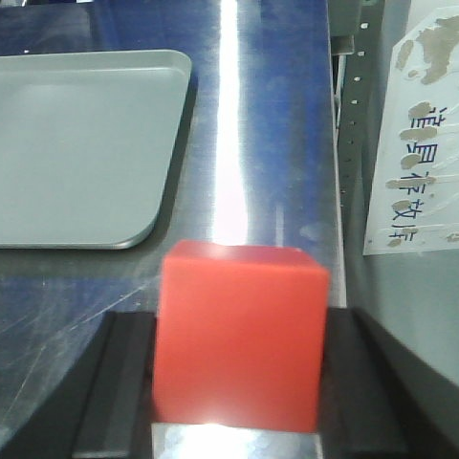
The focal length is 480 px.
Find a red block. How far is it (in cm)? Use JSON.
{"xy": [242, 316], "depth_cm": 9.4}
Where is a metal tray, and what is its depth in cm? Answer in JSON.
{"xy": [51, 145], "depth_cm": 42.2}
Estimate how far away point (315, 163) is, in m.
0.382
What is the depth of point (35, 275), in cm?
34.5
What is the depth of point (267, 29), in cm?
51.3
